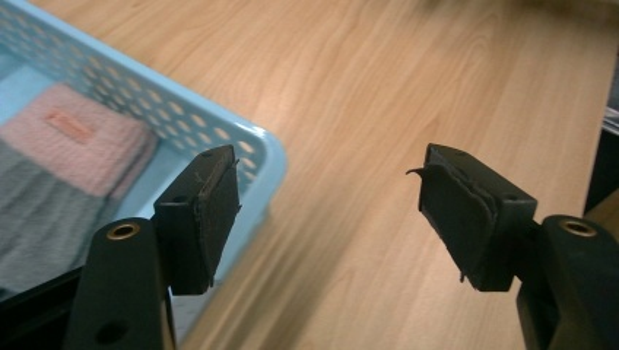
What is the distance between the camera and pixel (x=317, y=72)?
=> 10.9 inches
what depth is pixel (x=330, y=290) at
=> 7.7 inches
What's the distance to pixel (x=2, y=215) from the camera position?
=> 7.3 inches
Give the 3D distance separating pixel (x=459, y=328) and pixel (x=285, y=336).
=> 4.1 inches
